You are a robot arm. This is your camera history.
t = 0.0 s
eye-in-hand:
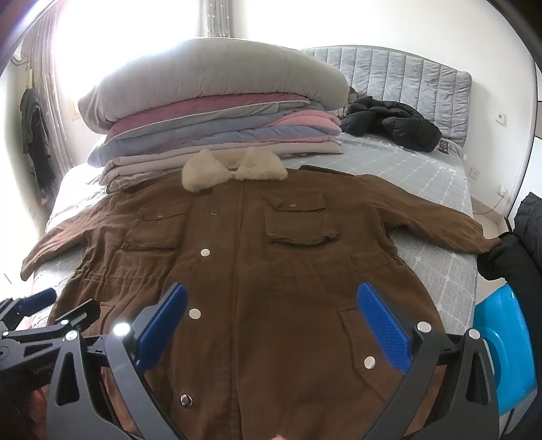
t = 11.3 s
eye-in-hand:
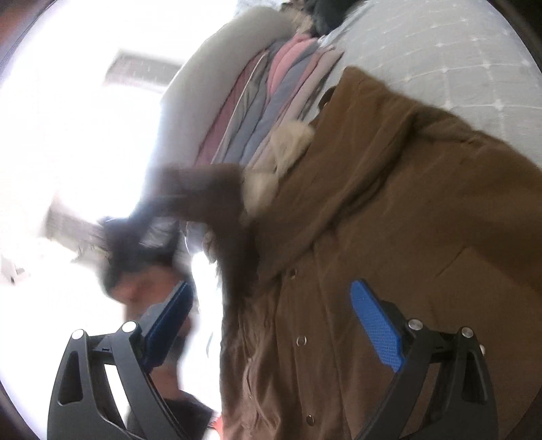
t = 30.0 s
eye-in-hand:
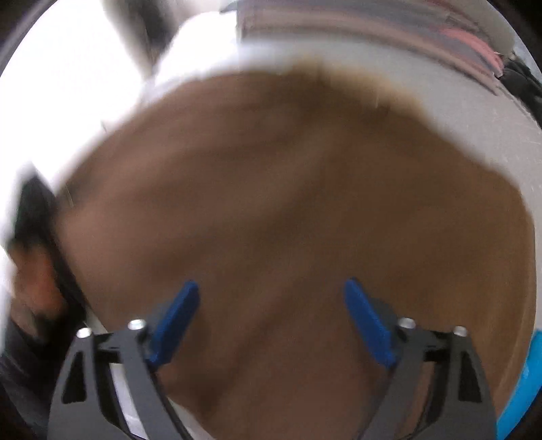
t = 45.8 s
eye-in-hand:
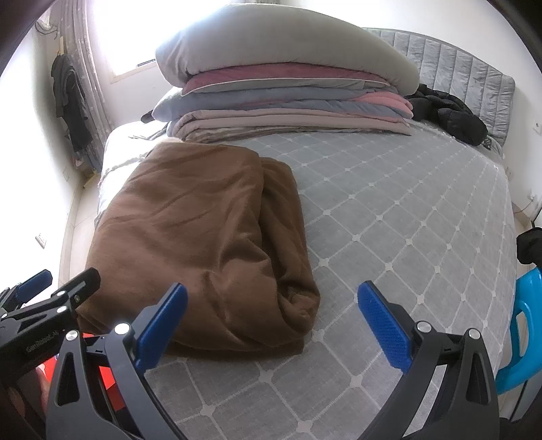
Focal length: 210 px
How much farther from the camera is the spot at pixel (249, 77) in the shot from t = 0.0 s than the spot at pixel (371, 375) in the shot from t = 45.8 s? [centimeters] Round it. 39
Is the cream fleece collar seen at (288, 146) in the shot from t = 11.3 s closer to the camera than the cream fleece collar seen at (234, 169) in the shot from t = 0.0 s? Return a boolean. true
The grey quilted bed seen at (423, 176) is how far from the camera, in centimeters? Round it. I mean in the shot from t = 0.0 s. 58
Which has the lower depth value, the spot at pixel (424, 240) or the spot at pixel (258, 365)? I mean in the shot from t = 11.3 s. spot at pixel (424, 240)
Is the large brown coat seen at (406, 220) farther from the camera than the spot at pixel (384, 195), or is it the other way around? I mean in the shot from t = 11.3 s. spot at pixel (384, 195)
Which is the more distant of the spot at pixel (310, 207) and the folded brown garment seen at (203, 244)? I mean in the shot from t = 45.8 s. spot at pixel (310, 207)
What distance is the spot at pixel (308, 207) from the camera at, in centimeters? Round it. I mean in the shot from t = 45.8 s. 37
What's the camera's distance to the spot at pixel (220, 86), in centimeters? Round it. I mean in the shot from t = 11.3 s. 51
